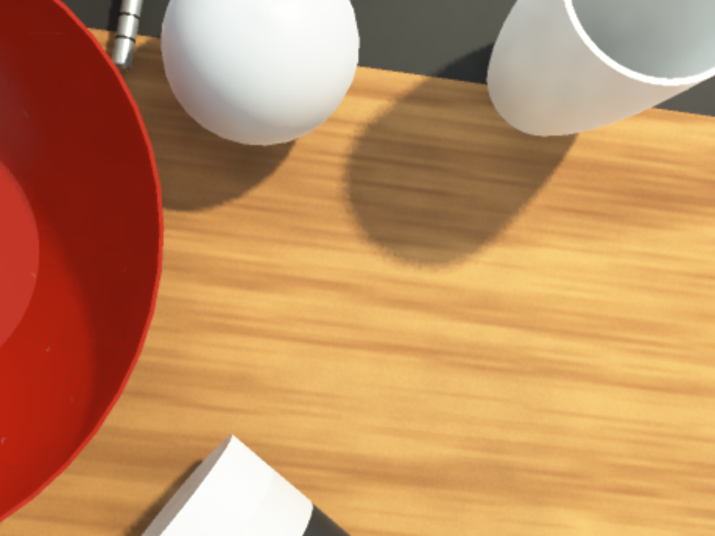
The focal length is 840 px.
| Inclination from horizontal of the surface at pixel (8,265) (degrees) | 0 |
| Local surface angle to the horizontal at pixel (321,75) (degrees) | 49 |
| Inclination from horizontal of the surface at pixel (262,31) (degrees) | 10 |
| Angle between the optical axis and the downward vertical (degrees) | 11 |
